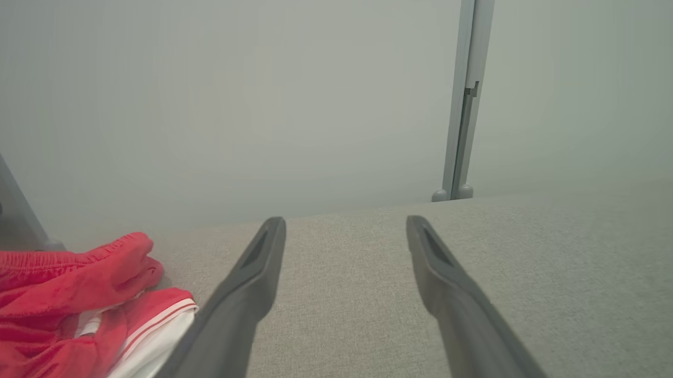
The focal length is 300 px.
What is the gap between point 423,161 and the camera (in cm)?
74.7

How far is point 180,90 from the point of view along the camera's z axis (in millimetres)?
619

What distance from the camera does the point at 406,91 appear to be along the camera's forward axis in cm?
67.1

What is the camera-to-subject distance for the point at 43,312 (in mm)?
218

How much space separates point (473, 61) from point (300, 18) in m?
0.381

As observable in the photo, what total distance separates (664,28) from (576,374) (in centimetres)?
90.2

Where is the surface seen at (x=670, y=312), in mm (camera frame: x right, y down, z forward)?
(307, 113, 244)

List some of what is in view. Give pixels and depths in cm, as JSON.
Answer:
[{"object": "garment", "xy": [47, 314], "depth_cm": 22.1}]

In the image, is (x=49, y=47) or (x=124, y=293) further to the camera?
(x=49, y=47)

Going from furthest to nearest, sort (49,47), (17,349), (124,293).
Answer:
(49,47)
(124,293)
(17,349)

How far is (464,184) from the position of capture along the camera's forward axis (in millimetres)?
800

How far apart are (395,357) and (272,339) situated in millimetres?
107

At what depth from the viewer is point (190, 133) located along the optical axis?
0.657 meters

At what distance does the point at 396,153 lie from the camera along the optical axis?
2.388 feet

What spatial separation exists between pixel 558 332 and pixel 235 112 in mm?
638

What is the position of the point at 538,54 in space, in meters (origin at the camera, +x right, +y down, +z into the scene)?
(0.457, -0.305, 0.666)

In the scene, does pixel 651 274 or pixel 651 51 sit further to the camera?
pixel 651 51

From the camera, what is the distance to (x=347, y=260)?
35.4cm
